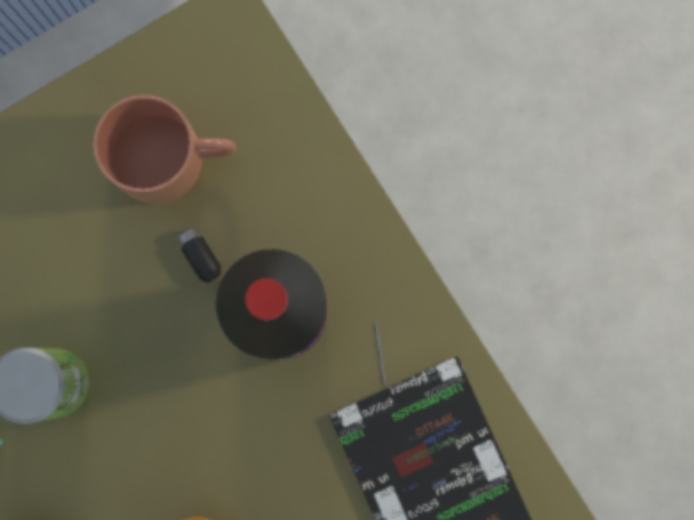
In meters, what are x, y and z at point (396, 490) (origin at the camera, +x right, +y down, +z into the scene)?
(0.048, 0.223, 1.189)

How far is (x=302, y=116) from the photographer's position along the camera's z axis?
123.0 centimetres

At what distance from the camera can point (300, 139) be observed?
1228mm

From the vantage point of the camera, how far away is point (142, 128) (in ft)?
4.010

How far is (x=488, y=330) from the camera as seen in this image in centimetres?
199.0

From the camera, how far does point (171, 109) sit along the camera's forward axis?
3.796 feet

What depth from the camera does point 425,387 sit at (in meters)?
1.197

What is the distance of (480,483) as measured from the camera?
1191 mm

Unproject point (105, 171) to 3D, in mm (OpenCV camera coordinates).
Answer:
(-222, -82, 1135)

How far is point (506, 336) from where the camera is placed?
1.990m

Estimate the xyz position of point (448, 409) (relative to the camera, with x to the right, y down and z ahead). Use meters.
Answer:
(0.099, 0.145, 1.196)

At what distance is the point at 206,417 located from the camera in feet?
3.951
